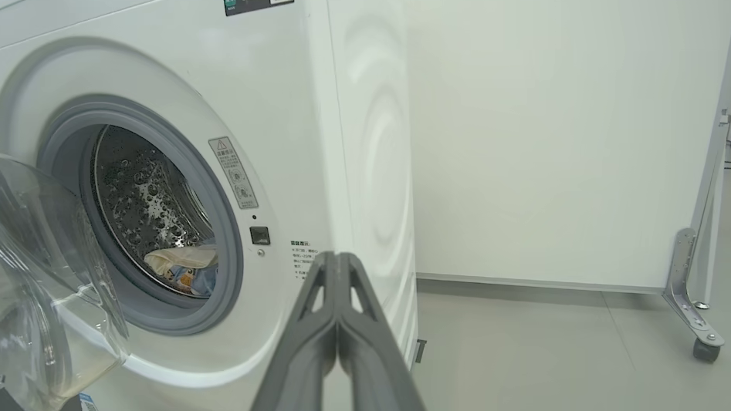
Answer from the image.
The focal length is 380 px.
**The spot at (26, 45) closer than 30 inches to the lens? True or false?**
true

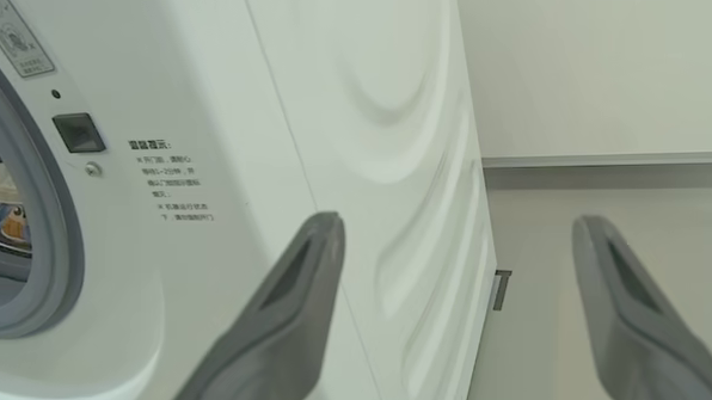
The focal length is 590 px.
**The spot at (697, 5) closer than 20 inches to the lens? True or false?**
false

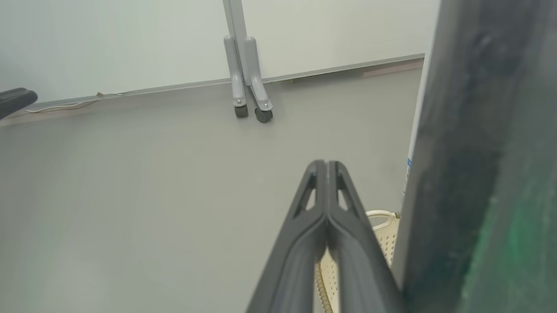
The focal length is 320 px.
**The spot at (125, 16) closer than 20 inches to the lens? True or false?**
false

